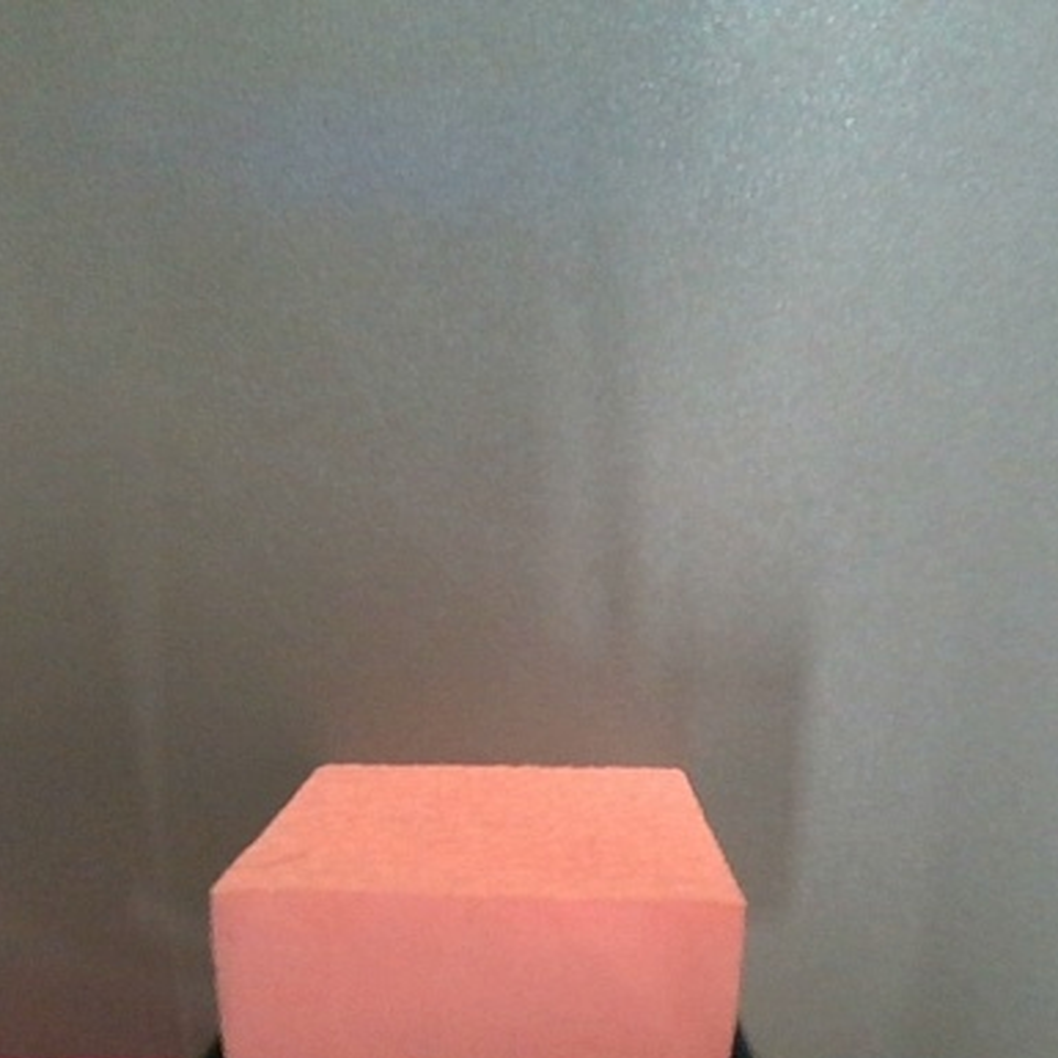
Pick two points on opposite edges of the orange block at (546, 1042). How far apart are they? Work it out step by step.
Actual size ~ 5.5 cm
Endpoints: (226, 1042), (729, 1042)
Size in the image = 729 - 226 = 503 px
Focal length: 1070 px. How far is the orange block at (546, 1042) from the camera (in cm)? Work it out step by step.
Depth = focal length * actual size / size in the image = 1070 * 5.5 / 503 = 11.7 cm
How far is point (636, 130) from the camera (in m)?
0.16
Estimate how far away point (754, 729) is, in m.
0.17
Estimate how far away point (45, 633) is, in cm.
17.1
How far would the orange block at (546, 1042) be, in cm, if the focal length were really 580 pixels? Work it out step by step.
Depth = focal length * actual size / size in the image = 580 * 5.5 / 503 = 6.3 cm
